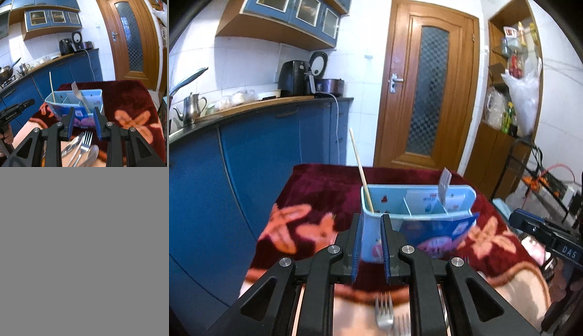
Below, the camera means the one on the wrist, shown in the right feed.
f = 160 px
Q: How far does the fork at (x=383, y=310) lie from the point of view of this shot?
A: 0.154 meters
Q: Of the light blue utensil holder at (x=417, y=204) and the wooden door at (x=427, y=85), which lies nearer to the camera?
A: the light blue utensil holder
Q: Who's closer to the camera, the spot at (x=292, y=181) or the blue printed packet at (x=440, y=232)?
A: the blue printed packet at (x=440, y=232)
